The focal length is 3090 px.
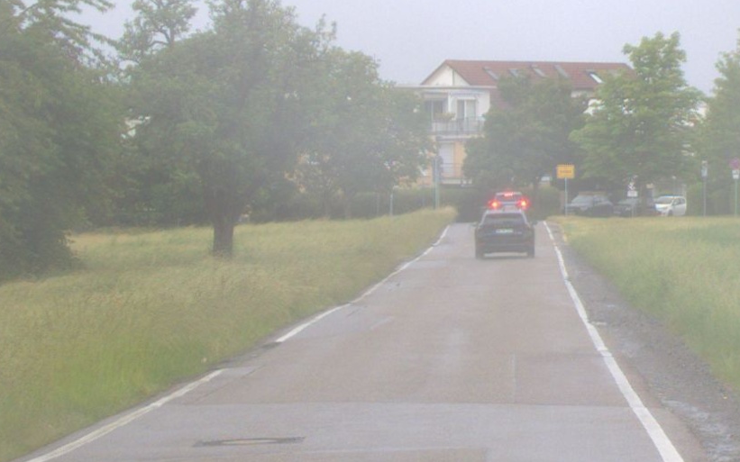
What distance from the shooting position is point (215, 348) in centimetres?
3513

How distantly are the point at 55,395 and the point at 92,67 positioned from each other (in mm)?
48636

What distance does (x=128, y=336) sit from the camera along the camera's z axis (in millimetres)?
28326

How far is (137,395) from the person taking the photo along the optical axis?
28.0 meters

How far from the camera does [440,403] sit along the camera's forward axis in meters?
25.1

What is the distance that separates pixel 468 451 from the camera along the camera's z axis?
65.5 ft

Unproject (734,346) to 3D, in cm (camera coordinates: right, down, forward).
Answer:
(390, 123, 3291)

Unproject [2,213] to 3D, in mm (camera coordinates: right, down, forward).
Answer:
(-8124, -374, 68860)

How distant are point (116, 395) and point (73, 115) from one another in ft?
139

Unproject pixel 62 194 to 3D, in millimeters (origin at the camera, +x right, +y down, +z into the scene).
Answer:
(-7322, -842, 74187)

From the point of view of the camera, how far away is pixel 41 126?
6935 cm

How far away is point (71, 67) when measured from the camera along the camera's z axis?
70.8 meters

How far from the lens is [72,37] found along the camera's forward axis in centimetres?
7208

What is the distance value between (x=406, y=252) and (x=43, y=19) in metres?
10.0

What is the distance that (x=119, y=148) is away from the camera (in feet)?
242
